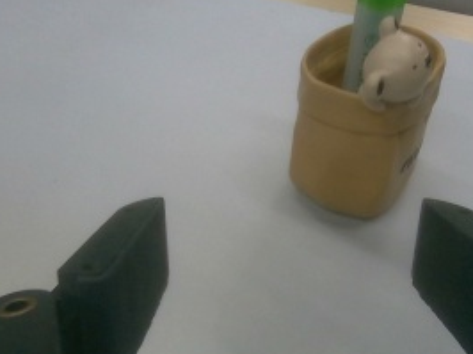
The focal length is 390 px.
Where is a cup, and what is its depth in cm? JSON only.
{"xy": [356, 143], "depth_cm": 18.4}
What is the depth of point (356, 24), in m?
0.20
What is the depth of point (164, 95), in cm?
31.1
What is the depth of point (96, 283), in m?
0.06
